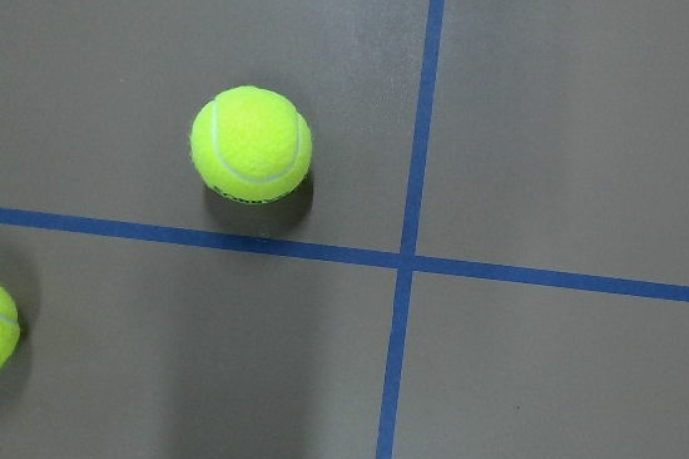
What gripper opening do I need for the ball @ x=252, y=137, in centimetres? 6.6 cm
